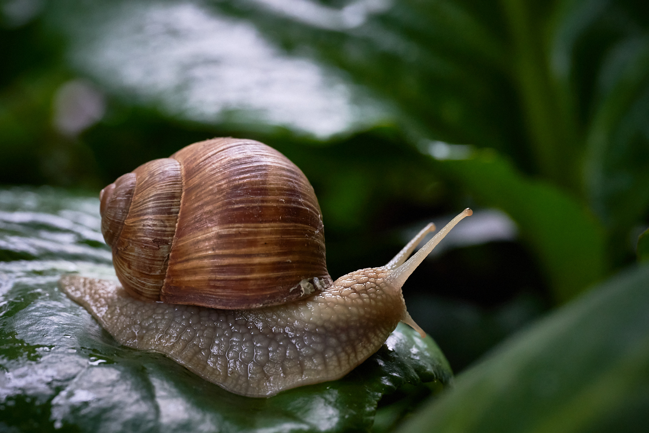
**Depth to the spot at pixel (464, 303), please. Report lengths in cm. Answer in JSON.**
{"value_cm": 17.1}

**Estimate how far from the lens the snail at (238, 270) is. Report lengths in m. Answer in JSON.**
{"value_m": 0.113}

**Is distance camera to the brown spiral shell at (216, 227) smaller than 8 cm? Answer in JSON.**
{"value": false}

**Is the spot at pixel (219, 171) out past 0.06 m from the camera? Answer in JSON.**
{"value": true}

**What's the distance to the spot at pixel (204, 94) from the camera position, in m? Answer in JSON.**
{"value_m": 0.164}

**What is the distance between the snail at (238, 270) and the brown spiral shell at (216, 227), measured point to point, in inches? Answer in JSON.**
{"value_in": 0.3}

